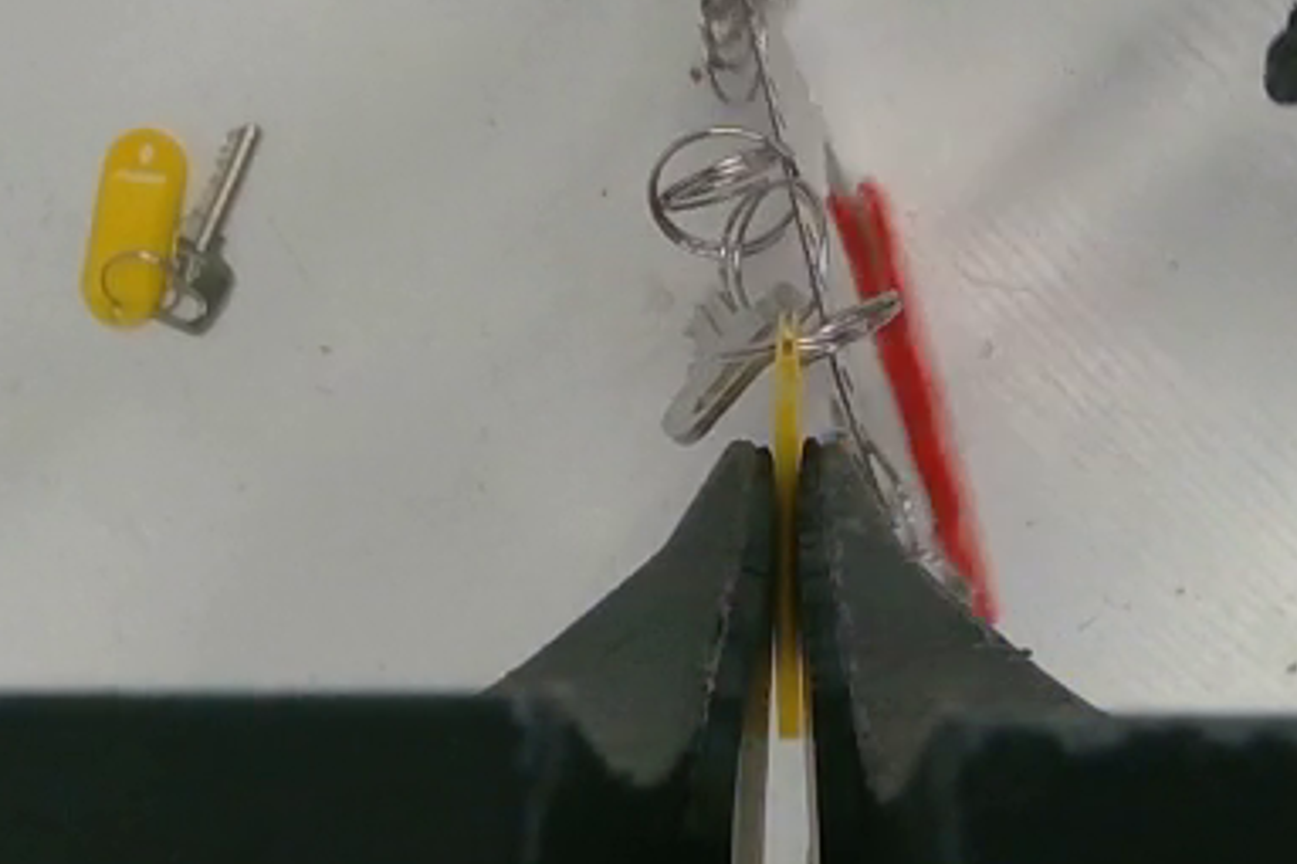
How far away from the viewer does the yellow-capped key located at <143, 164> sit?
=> Estimated at 0.325 m.
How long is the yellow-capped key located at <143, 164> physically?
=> 0.047 m or so.
